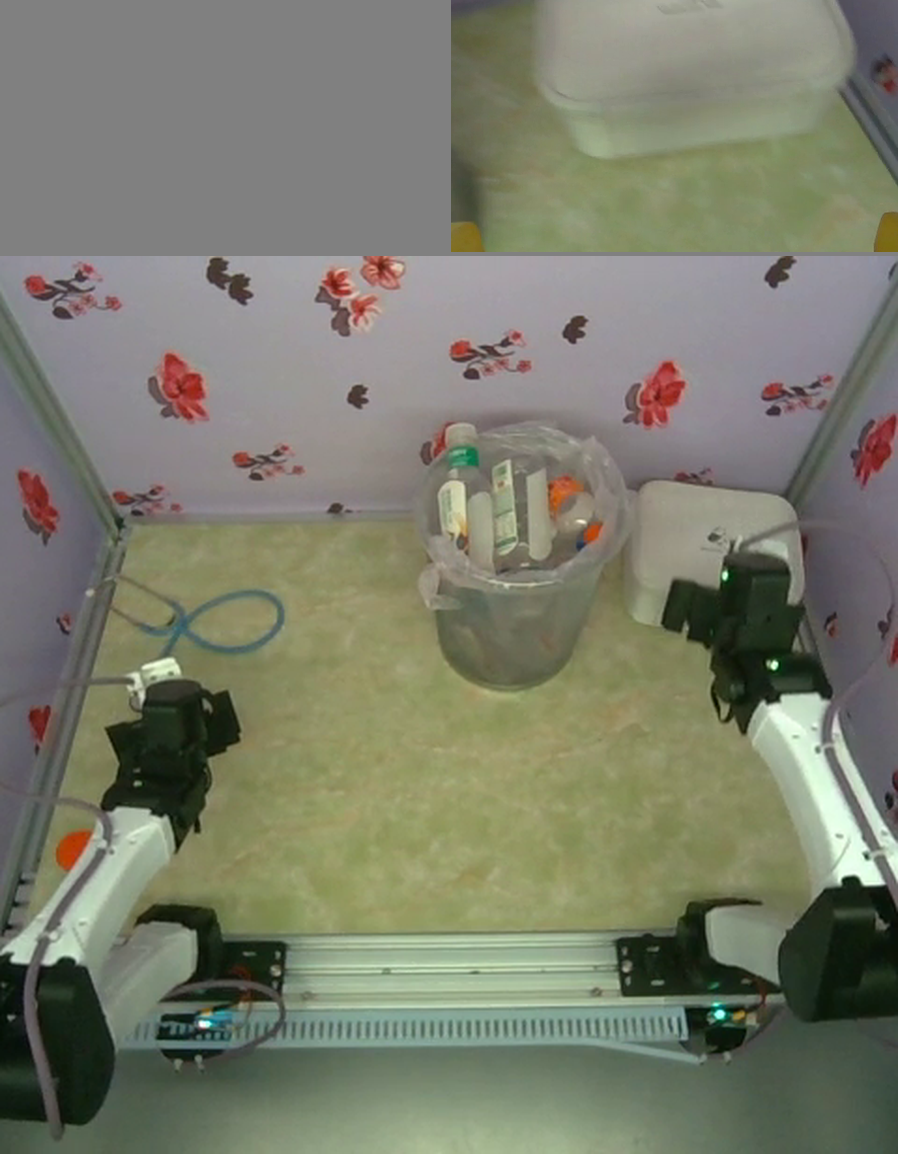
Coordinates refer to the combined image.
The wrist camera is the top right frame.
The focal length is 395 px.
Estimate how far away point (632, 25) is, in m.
0.329
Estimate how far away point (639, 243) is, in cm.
32.3
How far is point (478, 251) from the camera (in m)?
0.093
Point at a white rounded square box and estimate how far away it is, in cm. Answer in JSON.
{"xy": [683, 26], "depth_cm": 32.8}
